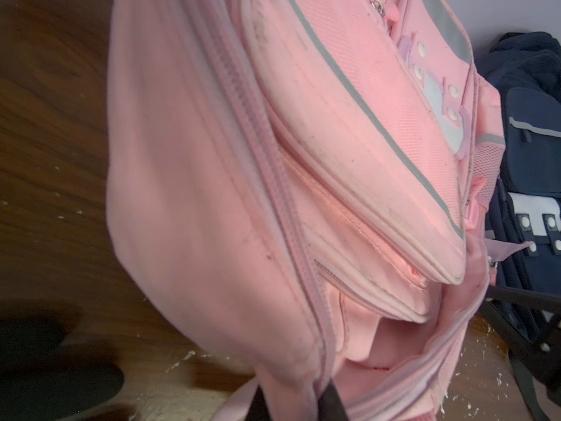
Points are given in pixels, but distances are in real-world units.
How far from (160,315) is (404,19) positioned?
271 millimetres

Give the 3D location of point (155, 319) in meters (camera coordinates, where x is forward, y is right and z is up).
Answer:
(0.145, -0.075, -0.062)

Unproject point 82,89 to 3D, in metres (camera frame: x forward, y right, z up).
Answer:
(0.145, -0.116, 0.067)

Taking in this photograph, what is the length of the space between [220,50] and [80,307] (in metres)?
0.14

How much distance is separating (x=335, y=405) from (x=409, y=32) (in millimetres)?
245

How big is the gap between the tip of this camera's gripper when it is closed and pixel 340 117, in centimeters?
9.4

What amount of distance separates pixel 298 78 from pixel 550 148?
0.48 metres

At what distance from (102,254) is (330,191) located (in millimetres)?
132

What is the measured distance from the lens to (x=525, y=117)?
0.33 metres

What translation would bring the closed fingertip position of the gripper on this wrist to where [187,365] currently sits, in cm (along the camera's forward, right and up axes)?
(5.5, -6.2, -3.9)

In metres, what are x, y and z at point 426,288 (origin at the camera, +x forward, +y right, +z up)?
(0.142, 0.091, -0.045)

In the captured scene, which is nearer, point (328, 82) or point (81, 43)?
point (328, 82)

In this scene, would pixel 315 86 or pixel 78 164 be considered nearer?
pixel 315 86

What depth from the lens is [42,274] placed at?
0.413 feet

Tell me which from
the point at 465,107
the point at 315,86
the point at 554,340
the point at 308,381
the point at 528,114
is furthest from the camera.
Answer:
the point at 528,114

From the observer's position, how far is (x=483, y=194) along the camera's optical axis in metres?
0.24

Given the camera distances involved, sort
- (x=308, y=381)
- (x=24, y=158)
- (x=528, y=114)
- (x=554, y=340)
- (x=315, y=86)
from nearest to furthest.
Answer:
(x=308, y=381)
(x=315, y=86)
(x=24, y=158)
(x=554, y=340)
(x=528, y=114)

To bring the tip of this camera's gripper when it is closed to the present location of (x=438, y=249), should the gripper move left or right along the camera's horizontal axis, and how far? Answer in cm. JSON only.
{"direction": "right", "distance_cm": 8.8}

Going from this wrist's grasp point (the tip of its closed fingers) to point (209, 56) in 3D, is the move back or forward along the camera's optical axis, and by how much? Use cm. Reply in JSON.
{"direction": "back", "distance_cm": 2.2}

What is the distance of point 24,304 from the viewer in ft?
0.40

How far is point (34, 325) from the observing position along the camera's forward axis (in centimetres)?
11.9

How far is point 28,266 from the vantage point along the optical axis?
4.88 inches

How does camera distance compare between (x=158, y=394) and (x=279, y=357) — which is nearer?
(x=279, y=357)

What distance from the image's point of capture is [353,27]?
12.3cm

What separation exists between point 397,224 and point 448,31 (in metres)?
0.23

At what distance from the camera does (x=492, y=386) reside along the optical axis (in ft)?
0.94

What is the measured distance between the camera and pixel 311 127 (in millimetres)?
97
